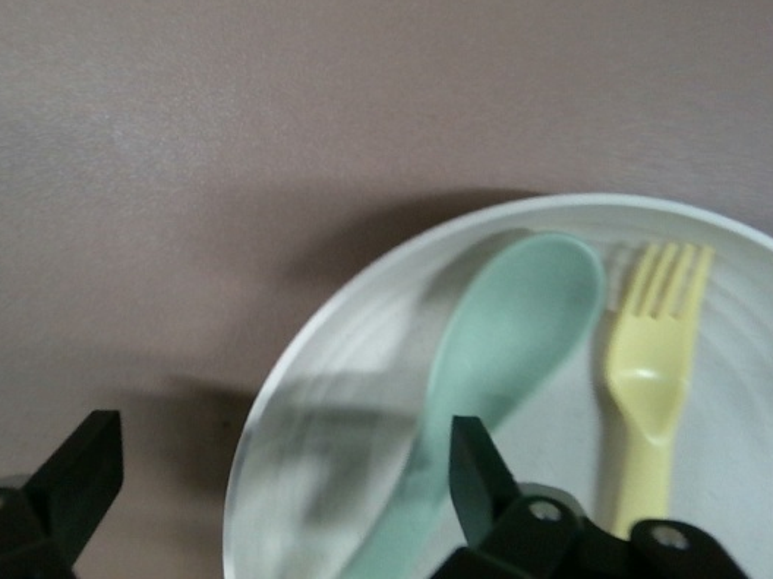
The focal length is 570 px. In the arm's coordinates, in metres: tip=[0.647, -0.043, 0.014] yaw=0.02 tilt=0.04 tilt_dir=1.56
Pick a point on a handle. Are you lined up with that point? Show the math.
Handle: pixel (647, 461)
Where the gripper would land: (288, 434)
Error right in the image ≈ 0.110 m
Error up in the image ≈ -0.009 m
Image right, in the arm's axes = (cos(yaw), sin(yaw)) = (cos(0.02), sin(0.02)) = (1.000, 0.020)
Image up, in the arm's axes = (-sin(yaw), cos(yaw)) = (-0.020, 1.000)
Move = error right × image right + error up × image up = 0.110 × (1.000, 0.020) + (-0.009) × (-0.020, 1.000) = (0.110, -0.007) m
New position = tip + move = (0.647, -0.043) + (0.110, -0.007) = (0.757, -0.050) m
Distance to move = √(0.110² + (-0.007)²) = 0.110 m
Lined up (within 0.02 m)? 0.110 ≥ 0.02, so no
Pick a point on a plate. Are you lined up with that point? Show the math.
Plate: pixel (325, 440)
Where the gripper would land: (288, 434)
Error right in the image ≈ 0.011 m
Error up in the image ≈ -0.002 m
Image right, in the arm's axes = (cos(yaw), sin(yaw)) = (cos(0.02), sin(0.02)) = (1.000, 0.020)
Image up, in the arm's axes = (-sin(yaw), cos(yaw)) = (-0.020, 1.000)
Move = error right × image right + error up × image up = 0.011 × (1.000, 0.020) + (-0.002) × (-0.020, 1.000) = (0.011, -0.002) m
New position = tip + move = (0.647, -0.043) + (0.011, -0.002) = (0.658, -0.045) m
Distance to move = √(0.011² + (-0.002)²) = 0.011 m
Lined up (within 0.02 m)? 0.011 < 0.02, so yes
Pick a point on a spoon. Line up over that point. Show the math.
Spoon: pixel (530, 307)
Where the gripper would land: (288, 434)
Error right in the image ≈ 0.072 m
Error up in the image ≈ 0.040 m
Image right, in the arm's axes = (cos(yaw), sin(yaw)) = (cos(0.02), sin(0.02)) = (1.000, 0.020)
Image up, in the arm's axes = (-sin(yaw), cos(yaw)) = (-0.020, 1.000)
Move = error right × image right + error up × image up = 0.072 × (1.000, 0.020) + 0.040 × (-0.020, 1.000) = (0.071, 0.041) m
New position = tip + move = (0.647, -0.043) + (0.071, 0.041) = (0.718, -0.002) m
Distance to move = √(0.071² + 0.041²) = 0.082 m
Lined up before the move (within 0.02 m)? 0.082 ≥ 0.02, so no
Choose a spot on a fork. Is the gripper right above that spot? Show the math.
Fork: pixel (647, 366)
Where the gripper would land: (288, 434)
Error right in the image ≈ 0.109 m
Error up in the image ≈ 0.020 m
Image right, in the arm's axes = (cos(yaw), sin(yaw)) = (cos(0.02), sin(0.02)) = (1.000, 0.020)
Image up, in the arm's axes = (-sin(yaw), cos(yaw)) = (-0.020, 1.000)
Move = error right × image right + error up × image up = 0.109 × (1.000, 0.020) + 0.020 × (-0.020, 1.000) = (0.109, 0.022) m
New position = tip + move = (0.647, -0.043) + (0.109, 0.022) = (0.756, -0.021) m
Distance to move = √(0.109² + 0.022²) = 0.111 m
Lined up (within 0.02 m)? 0.111 ≥ 0.02, so no
